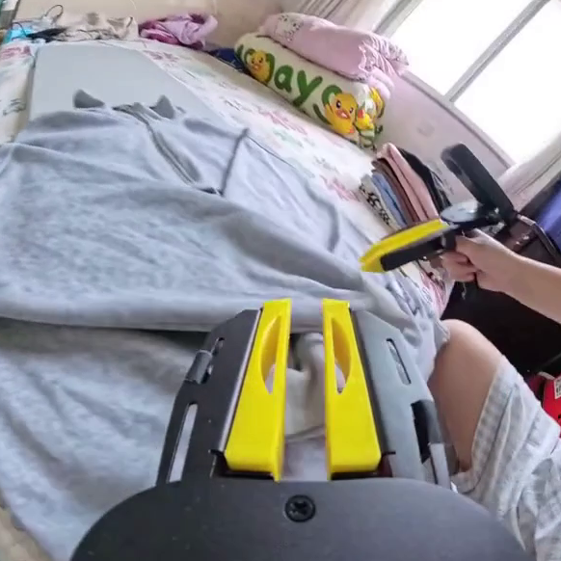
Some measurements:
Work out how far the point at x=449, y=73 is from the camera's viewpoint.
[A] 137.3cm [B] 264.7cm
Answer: A
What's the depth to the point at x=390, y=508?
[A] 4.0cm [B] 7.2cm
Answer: A
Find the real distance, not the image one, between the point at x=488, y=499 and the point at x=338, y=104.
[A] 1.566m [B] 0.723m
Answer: A
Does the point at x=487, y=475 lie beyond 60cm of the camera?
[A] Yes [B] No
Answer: B
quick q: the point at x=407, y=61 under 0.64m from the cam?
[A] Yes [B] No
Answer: B
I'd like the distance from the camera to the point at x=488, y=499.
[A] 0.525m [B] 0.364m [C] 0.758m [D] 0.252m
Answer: D
